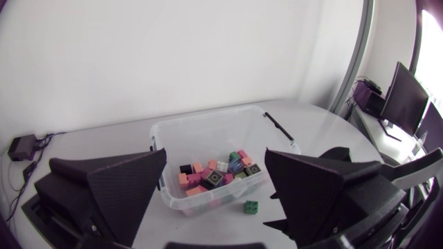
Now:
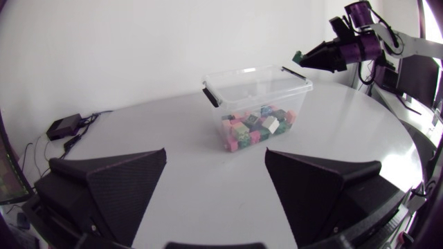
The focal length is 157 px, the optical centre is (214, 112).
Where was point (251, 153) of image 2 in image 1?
[209, 217]
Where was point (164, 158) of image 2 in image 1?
on the gripper
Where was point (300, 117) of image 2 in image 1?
hidden
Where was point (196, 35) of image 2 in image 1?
[155, 50]
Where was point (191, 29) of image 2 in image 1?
[149, 42]
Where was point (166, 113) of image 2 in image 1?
[117, 147]
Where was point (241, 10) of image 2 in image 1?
[218, 19]
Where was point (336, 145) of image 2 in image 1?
hidden
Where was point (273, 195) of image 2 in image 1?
out of view
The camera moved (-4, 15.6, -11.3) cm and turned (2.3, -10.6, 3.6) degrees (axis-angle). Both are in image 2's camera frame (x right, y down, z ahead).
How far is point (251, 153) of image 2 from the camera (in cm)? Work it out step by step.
Same point in image 1: (209, 217)
Lens distortion: too large to triangulate
Depth by eye ~ 42.1 cm
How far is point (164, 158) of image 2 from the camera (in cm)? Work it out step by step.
Same point in image 1: it moves with the camera, so can't triangulate
Depth by eye ~ 10.1 cm
